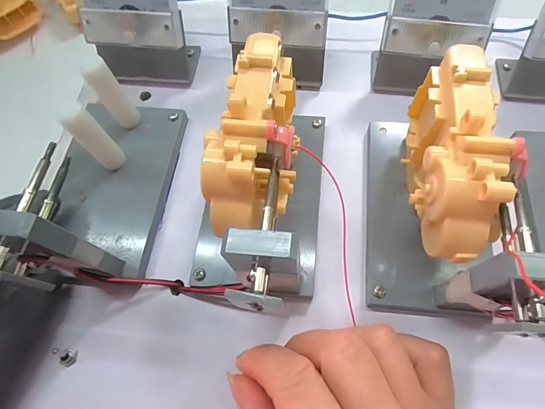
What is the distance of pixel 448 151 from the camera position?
14.4cm

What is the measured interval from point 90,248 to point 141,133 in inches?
3.87

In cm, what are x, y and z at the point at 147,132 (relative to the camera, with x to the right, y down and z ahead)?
(-8.4, -4.9, 24.3)

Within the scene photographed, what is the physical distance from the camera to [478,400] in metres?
0.170

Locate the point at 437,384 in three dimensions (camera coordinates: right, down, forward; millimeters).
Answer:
(74, 80, 150)

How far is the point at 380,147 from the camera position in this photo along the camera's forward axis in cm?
22.3

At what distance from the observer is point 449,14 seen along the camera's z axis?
0.210 metres

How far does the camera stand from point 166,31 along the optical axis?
23.1 cm

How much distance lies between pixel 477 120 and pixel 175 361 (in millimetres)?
186

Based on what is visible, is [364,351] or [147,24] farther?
[147,24]

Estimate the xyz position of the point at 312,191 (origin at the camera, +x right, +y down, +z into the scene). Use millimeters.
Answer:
(26, -9, 219)

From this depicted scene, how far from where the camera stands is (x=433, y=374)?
0.152 m

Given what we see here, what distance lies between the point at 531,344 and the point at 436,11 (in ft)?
0.658

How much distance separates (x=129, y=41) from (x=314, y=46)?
0.123 metres

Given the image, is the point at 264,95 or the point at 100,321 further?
the point at 100,321

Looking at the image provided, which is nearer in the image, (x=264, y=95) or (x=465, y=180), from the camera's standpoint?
(x=465, y=180)

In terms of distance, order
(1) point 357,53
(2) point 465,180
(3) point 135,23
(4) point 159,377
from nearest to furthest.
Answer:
1. (2) point 465,180
2. (4) point 159,377
3. (3) point 135,23
4. (1) point 357,53

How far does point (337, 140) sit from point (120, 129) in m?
0.145

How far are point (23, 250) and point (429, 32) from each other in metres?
0.248

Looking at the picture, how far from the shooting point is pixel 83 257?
0.167 meters

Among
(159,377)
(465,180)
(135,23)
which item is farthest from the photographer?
(135,23)

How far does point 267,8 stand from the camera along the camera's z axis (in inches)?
8.83

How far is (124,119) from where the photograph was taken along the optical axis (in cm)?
23.2
